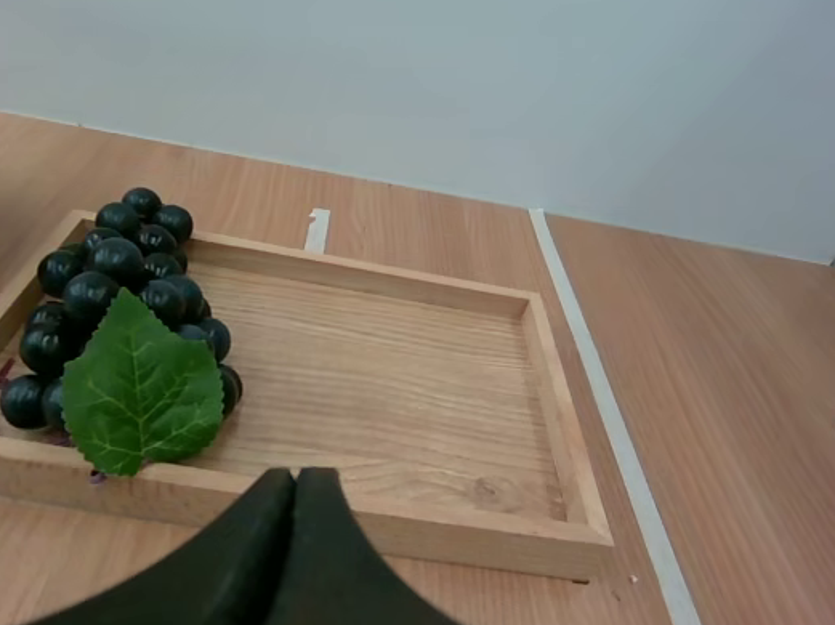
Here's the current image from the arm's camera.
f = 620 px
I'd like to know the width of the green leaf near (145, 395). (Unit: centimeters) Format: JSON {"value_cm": 5}
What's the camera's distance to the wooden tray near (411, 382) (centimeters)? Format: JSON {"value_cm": 30}
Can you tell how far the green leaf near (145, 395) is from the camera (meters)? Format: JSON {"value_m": 0.21}
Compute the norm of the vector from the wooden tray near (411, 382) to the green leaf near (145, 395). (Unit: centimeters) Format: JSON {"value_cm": 13}
